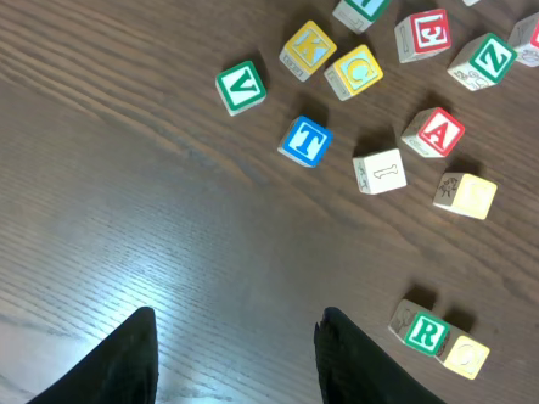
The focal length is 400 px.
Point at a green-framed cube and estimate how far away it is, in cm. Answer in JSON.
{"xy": [237, 82], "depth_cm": 29.9}
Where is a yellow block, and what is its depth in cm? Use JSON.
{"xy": [310, 48], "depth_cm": 29.9}
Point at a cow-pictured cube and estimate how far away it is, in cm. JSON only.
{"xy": [421, 32], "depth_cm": 30.0}
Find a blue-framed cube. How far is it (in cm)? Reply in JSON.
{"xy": [308, 139], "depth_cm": 30.4}
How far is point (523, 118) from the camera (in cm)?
33.8
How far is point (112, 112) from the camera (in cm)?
32.7
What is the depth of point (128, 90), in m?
0.326
